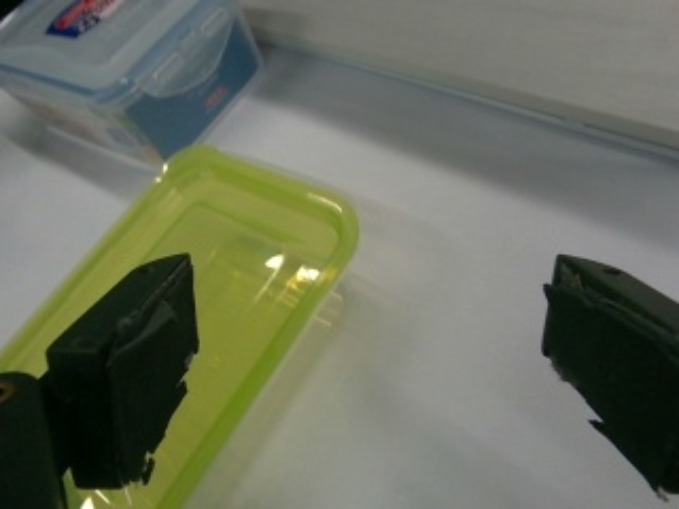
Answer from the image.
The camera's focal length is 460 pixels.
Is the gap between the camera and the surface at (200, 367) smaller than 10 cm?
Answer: nope
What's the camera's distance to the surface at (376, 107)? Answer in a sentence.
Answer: I'd say 27.6 cm.
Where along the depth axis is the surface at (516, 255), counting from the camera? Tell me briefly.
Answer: Approximately 20.2 cm.
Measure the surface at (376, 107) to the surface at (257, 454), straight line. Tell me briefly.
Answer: Estimated: 20.0 cm.
